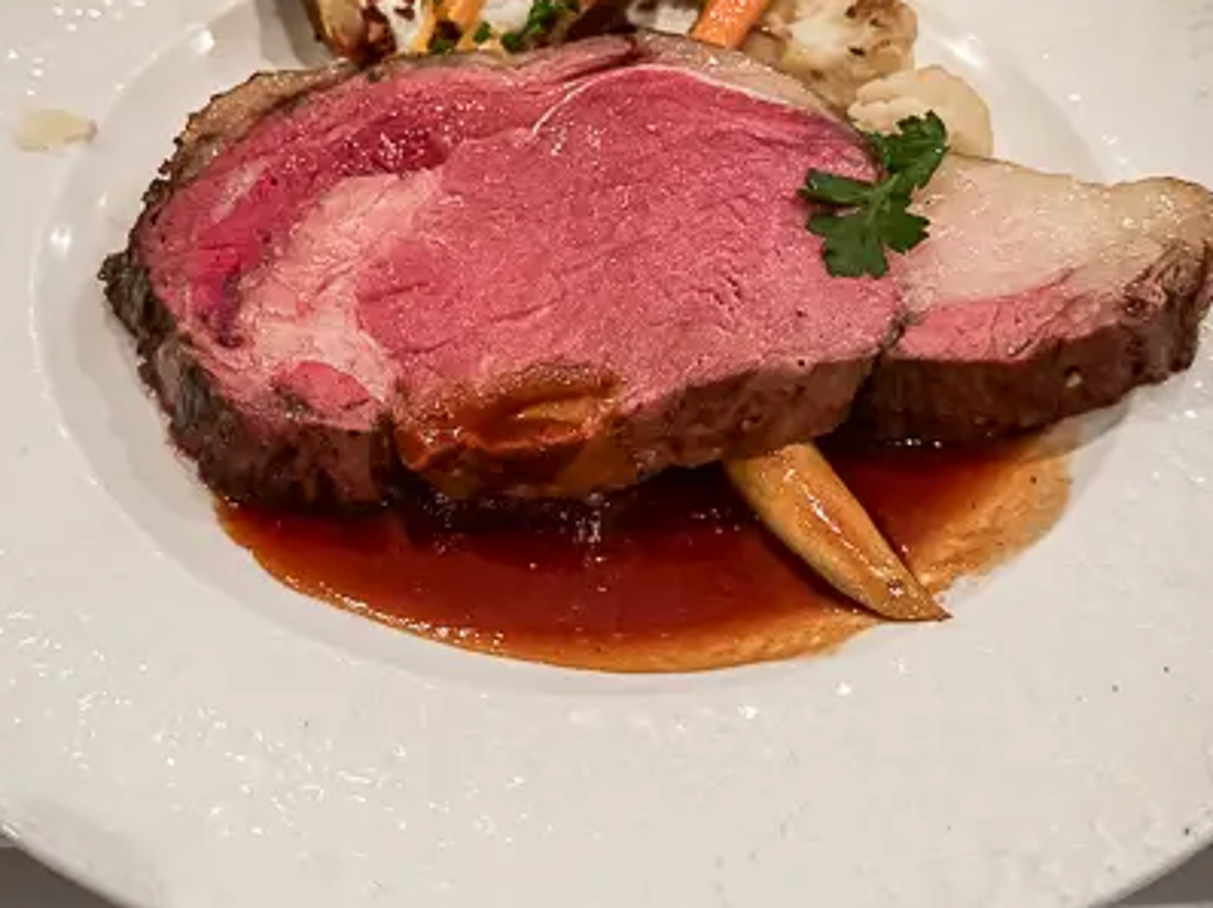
Please report the distance between the lens and the pink medium-rare beef at (608,284).
a) 38.6 inches b) 17.6 inches
b)
Pixel (565,738) is how far from the camera?
a) 7.2 inches b) 10.4 inches c) 15.0 inches d) 21.6 inches
c)
Report the point-to-point distance between the pink medium-rare beef at (608,284) and pixel (757,418).
a) 1.6 inches b) 2.7 inches c) 1.0 inches
a)
Estimate the distance from the camera to pixel (498,495).
a) 32.5 inches b) 4.5 inches c) 16.8 inches d) 8.7 inches
c)
depth of pixel (757,418)
a) 7.8 inches b) 17.0 inches
b)
From where this photo was taken, how far away is pixel (1177,476)?
a) 8.1 inches b) 16.3 inches
b)
How far do you reckon pixel (1177,476) is from pixel (498,495)?
a) 8.8 inches b) 5.0 inches c) 15.5 inches
b)
